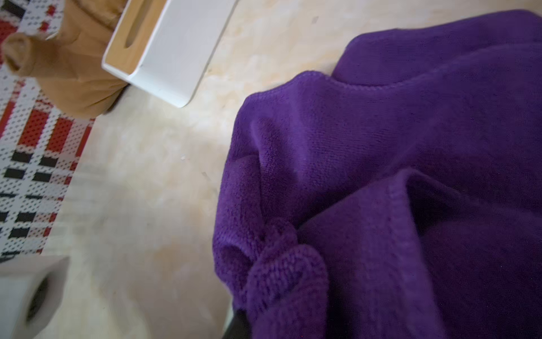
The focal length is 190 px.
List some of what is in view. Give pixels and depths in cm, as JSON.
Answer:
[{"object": "cloth", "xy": [381, 141], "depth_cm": 10.6}, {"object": "box", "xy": [179, 49], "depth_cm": 21.1}]

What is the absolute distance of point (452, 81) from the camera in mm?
99

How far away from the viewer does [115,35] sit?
0.25m

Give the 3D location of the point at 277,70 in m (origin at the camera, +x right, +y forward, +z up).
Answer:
(0.006, 0.177, 0.084)

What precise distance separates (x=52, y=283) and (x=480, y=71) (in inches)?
10.10

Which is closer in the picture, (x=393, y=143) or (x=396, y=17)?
(x=393, y=143)

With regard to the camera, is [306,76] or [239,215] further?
[306,76]

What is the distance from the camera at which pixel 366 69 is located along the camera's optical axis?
124 millimetres

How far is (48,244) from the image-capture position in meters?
0.38

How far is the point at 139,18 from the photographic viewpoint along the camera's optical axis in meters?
0.22

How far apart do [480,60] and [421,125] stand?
0.127 feet

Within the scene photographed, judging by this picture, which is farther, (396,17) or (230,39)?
(230,39)

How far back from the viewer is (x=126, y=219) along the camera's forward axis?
0.824 ft

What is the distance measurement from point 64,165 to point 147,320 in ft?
1.42

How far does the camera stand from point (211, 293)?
0.517ft

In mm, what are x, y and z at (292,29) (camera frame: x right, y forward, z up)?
(20, 181, 123)

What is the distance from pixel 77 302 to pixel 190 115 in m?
0.29

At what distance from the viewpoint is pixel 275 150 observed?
12.3 cm
